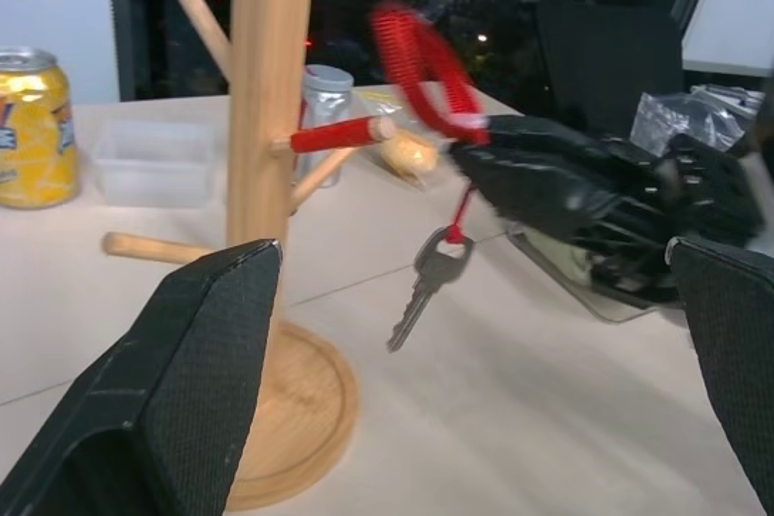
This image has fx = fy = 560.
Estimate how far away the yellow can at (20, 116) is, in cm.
44.0
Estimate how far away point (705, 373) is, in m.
0.090
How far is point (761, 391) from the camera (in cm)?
7.3
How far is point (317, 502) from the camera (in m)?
0.295
